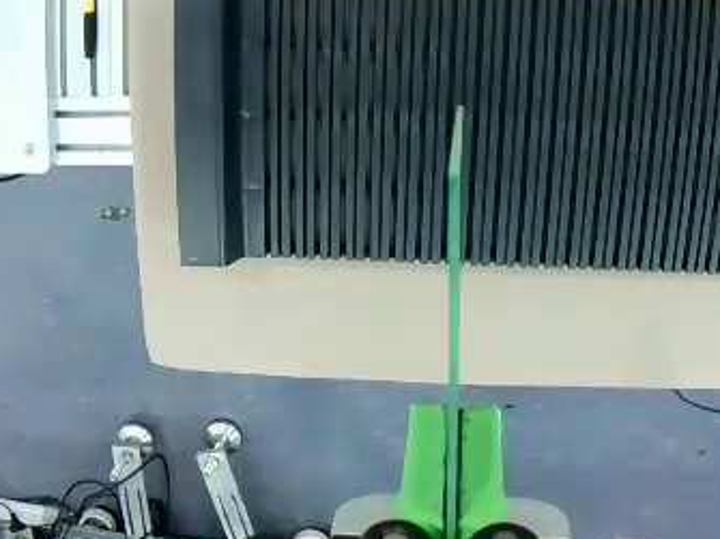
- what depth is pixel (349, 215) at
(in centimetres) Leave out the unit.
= 47.4
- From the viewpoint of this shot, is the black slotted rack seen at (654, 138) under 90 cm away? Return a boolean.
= True
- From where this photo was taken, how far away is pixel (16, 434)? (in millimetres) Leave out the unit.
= 1649
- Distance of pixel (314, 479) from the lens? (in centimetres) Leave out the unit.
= 160.7
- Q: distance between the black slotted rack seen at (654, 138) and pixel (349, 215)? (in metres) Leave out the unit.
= 0.195
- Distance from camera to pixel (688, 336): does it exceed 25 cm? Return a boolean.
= True
